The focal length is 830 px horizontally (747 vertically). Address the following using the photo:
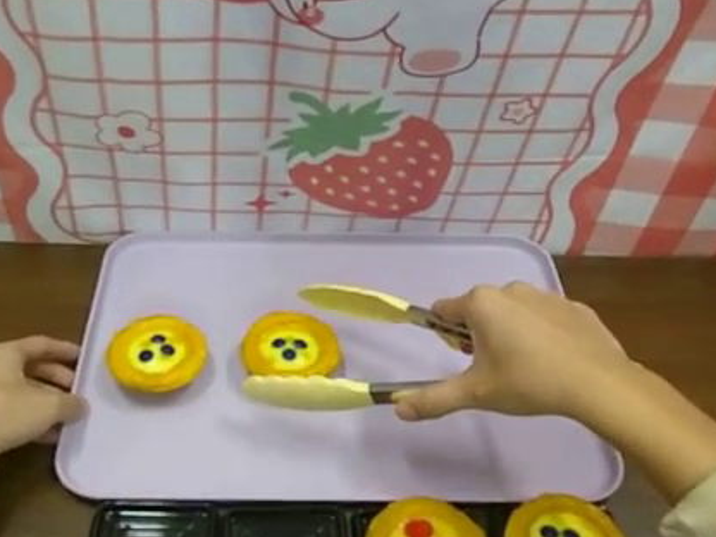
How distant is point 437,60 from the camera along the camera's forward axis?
564 mm

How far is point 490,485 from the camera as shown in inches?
22.74

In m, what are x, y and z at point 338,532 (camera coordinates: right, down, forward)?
(-0.014, 0.184, 0.546)

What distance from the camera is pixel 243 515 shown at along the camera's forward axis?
0.55 meters

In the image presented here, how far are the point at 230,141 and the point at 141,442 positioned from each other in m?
0.25

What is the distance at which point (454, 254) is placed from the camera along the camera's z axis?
28.88 inches

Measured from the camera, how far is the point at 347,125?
614 mm

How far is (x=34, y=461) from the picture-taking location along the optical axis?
552mm

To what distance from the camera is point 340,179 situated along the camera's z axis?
2.176 feet

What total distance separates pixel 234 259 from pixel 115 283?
0.11 m

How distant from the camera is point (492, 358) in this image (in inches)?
18.85

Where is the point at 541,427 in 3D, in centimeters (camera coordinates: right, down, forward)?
(12.7, 12.3, 61.6)

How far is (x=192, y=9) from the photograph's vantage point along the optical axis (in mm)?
519

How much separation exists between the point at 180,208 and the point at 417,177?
0.20 m

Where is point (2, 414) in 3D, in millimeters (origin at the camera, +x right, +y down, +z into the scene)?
(-216, 98, 496)
